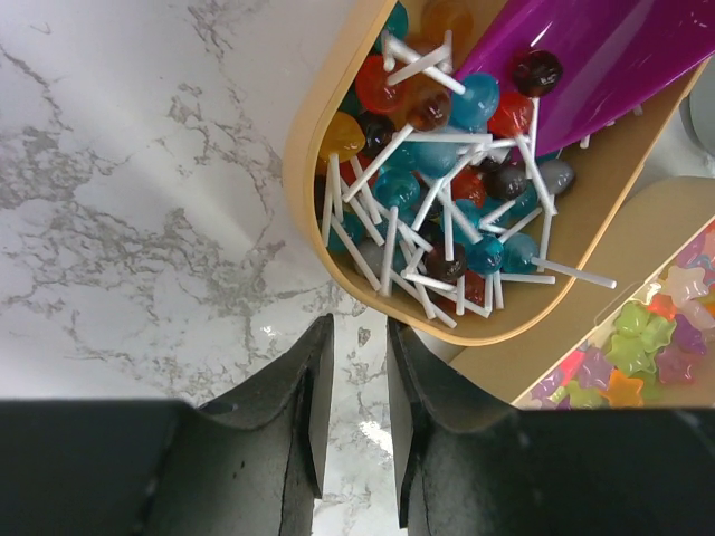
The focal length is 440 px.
**Tell me how far into the scene the surface at x=75, y=247 sits, measured from the camera. (Unit: inches)**
5.2

**Need depth of the surface at x=632, y=73 from the camera. (Unit: inches)**
5.1

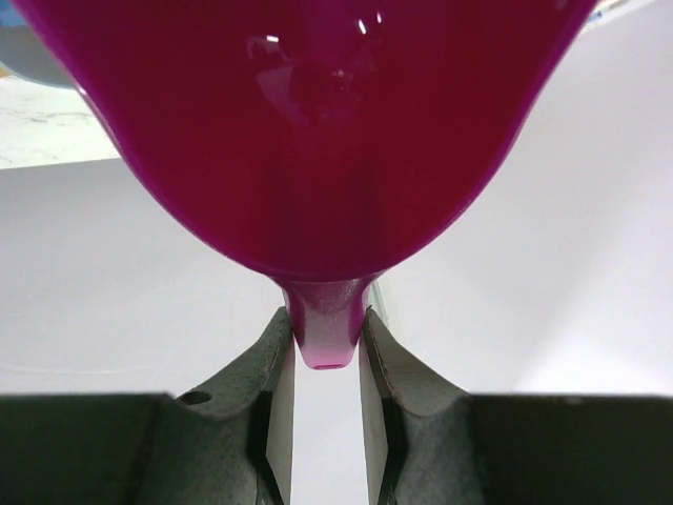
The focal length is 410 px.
**Tell me how far into the scene the surface at x=248, y=158 sits, measured from the camera. (Unit: inches)**
2.8

**Need depth of the surface at x=26, y=345 from the camera. (Unit: inches)**
18.9

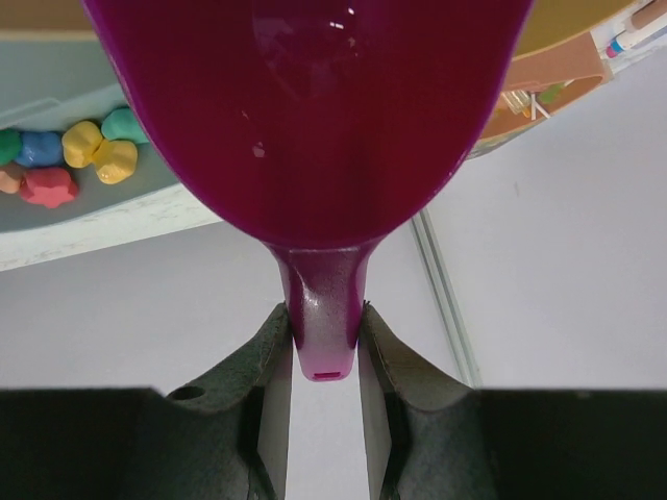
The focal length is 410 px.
**Tell me how far into the scene the surface at x=589, y=455 sits, measured from the camera. (Unit: inches)**
1.2

**Need depth of the surface at x=346, y=430 from the camera. (Unit: inches)**
26.1

